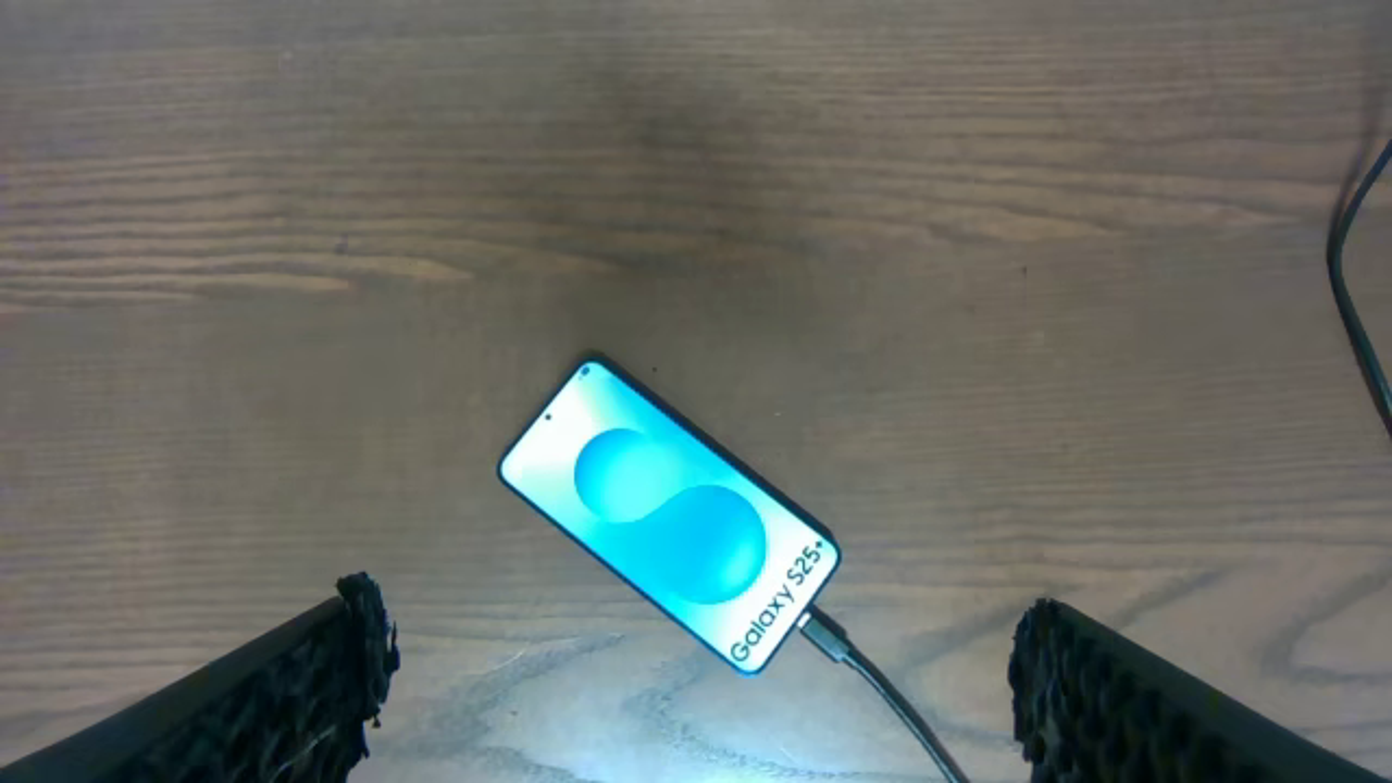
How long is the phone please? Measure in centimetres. 15.5 cm
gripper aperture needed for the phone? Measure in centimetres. 7.7 cm
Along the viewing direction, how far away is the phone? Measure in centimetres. 33.4 cm
